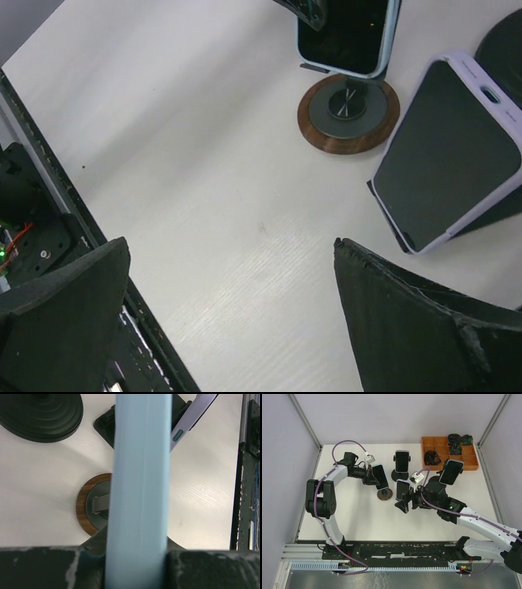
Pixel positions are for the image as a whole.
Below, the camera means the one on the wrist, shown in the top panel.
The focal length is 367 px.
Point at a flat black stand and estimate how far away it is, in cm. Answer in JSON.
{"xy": [520, 199], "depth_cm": 28.4}
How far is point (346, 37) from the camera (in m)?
0.268
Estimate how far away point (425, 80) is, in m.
0.198
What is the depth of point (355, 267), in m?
0.121
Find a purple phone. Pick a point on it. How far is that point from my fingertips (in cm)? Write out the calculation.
Where the fingertips would meet: at (230, 245), depth ≈ 15.0 cm
Purple phone: at (453, 152), depth ≈ 19.8 cm
Forward = object depth − fingertip depth = 19.8 − 15.0 = 4.8 cm
Right of the fingertips ≈ 12.1 cm
Down from the fingertips ≈ -4.5 cm
Total distance = √(forward² + right² + down²) = √(4.8² + 12.1² + (-4.5)²) = 13.8 cm
